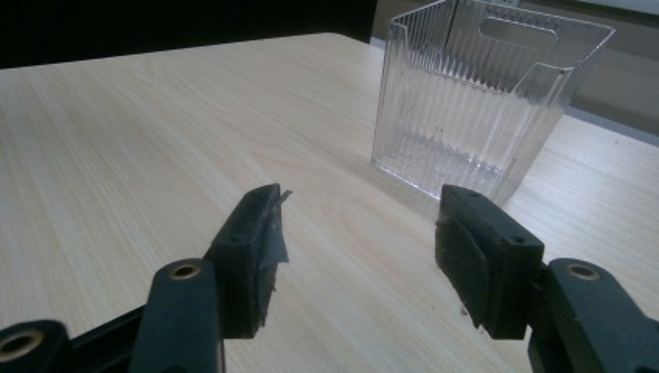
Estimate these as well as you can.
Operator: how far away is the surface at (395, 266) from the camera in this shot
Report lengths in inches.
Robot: The depth is 7.4 inches.
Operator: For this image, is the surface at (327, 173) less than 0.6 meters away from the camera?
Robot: Yes.
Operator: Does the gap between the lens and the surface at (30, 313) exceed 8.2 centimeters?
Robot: Yes.
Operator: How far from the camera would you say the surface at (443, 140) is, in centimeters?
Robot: It's 21.5 centimeters away.
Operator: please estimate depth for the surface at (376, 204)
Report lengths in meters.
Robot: Estimated at 0.229 meters.
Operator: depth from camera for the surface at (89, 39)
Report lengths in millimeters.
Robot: That's 563 millimeters.
